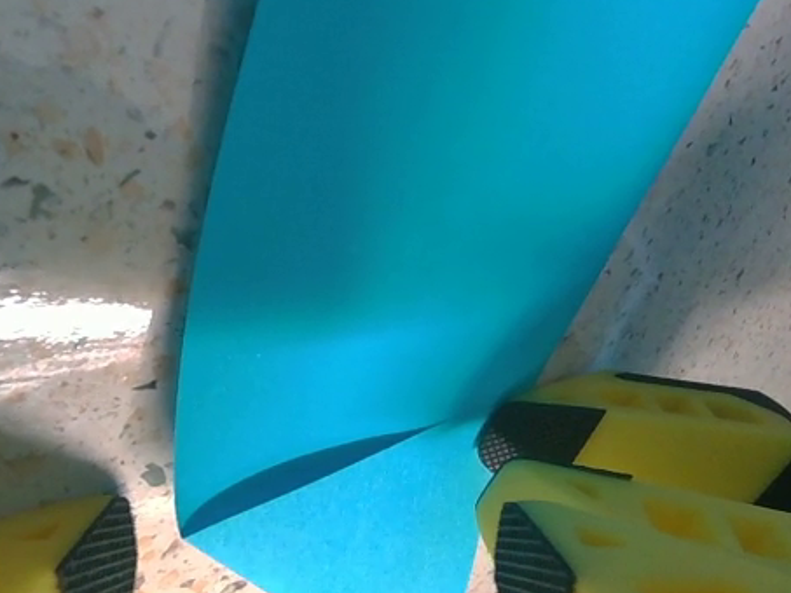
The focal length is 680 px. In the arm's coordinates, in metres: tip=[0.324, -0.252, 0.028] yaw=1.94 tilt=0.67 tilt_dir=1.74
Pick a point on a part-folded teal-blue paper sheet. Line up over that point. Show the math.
Part-folded teal-blue paper sheet: at (489, 44)
Where the gripper would land: (252, 458)
Offset right in the image ≈ 0.041 m
Offset up in the image ≈ 0.056 m
Image right, in the arm's axes = (cos(yaw), sin(yaw)) = (cos(1.94), sin(1.94)) = (-0.361, 0.933)
Image up, in the arm's axes = (-sin(yaw), cos(yaw)) = (-0.933, -0.361)
Move = offset right * image right + offset up * image up = 0.041 * (-0.361, 0.933) + 0.056 * (-0.933, -0.361) = (-0.067, 0.018) m
New position = tip + move = (0.324, -0.252) + (-0.067, 0.018) = (0.257, -0.234) m
Distance to move = sqrt((-0.067)^2 + 0.018^2) = 0.069 m
Lined up before the move (within 0.02 m)? 0.069 >= 0.02, so no
